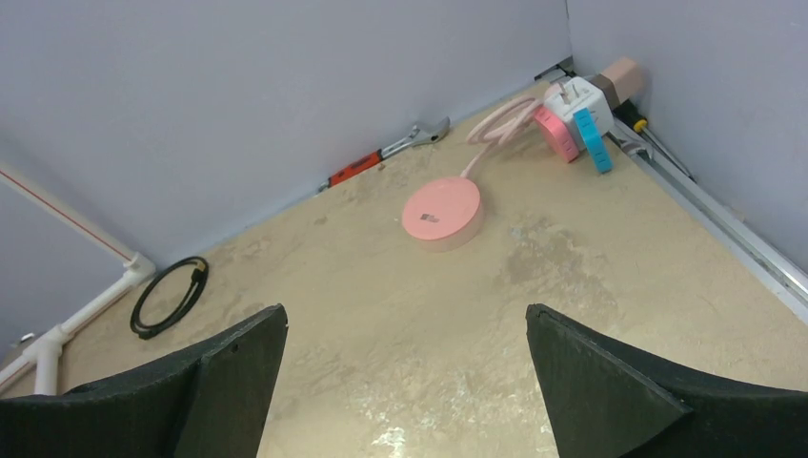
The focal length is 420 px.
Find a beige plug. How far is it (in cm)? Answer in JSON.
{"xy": [621, 74], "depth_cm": 46.3}
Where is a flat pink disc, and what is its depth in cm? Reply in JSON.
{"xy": [443, 212], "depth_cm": 49.9}
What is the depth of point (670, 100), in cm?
45.1
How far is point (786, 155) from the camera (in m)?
0.328
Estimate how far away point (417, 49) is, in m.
0.608
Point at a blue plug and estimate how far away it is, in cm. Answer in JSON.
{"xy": [595, 143], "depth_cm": 43.5}
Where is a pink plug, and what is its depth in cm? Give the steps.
Location: (553, 134)
Edge pixels: (542, 107), (571, 161)
Size in pixels = √((571 - 542)² + (161 - 107)²) = 61 px
Actual size ≈ 7.3 cm
Distance from the camera = focal length × actual size / size in pixels = 420 × 7.3 / 61 = 50.3 cm
